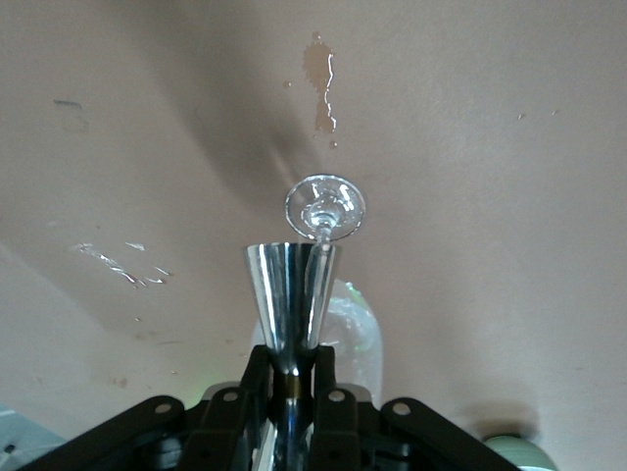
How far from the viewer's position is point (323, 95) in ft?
0.880

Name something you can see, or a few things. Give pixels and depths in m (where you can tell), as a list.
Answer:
- glass (325, 206)
- jigger (291, 288): 0.140 m

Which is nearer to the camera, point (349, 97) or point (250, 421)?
point (250, 421)

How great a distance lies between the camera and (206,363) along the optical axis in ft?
1.650

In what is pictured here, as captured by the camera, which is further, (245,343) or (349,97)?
(245,343)

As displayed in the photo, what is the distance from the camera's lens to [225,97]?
0.895 ft

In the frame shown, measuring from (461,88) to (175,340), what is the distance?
1.368 ft

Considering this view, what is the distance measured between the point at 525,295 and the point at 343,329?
0.751 feet

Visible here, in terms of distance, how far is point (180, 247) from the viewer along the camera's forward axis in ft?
1.218

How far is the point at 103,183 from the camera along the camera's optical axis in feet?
1.072

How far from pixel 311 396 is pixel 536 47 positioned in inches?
9.86

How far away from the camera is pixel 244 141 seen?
295 mm

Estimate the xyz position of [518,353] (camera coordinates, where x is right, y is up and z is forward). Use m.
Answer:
(0.242, -0.136, 0.451)

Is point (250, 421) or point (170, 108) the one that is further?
point (170, 108)

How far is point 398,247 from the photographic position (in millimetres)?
356

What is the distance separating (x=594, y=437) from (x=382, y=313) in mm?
444

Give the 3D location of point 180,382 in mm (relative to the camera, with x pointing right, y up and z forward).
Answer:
(-194, -203, 539)

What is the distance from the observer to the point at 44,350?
505mm
